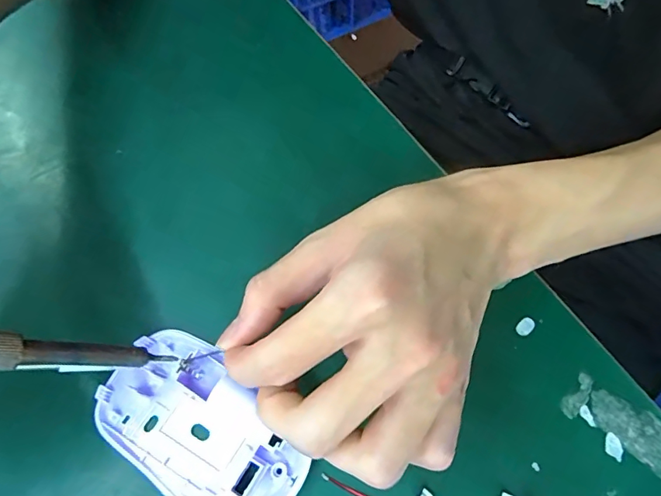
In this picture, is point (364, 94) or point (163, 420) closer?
point (163, 420)

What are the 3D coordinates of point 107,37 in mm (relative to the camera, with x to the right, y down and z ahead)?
(-153, -144, 328)

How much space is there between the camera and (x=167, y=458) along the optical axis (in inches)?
7.54

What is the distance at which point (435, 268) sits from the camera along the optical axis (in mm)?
163

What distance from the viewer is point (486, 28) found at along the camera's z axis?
0.899ft

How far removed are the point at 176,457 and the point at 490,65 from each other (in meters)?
0.282

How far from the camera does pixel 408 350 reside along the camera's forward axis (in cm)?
14.7

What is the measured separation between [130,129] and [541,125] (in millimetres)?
256

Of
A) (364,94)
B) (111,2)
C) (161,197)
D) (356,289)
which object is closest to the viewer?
(356,289)

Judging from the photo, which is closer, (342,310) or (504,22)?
(342,310)

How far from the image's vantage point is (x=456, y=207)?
18.6cm

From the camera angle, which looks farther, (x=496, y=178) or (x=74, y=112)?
(x=74, y=112)

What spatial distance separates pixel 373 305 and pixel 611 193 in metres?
0.138

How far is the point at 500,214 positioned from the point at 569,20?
0.424 ft

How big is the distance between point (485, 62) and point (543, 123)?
5.3 cm

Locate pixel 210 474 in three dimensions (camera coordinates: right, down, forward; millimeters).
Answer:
(-51, 96, 188)

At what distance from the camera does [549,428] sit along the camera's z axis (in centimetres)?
19.5

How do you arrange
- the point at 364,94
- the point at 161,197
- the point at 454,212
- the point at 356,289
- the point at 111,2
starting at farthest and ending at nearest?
the point at 111,2
the point at 364,94
the point at 161,197
the point at 454,212
the point at 356,289

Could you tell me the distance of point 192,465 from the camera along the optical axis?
190 millimetres

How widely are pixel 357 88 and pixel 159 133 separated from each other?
0.413 feet

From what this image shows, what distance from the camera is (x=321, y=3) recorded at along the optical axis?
2.356 feet

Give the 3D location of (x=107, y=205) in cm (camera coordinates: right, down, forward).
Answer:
(-12.4, -2.3, 25.9)

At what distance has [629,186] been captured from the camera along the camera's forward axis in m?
0.202
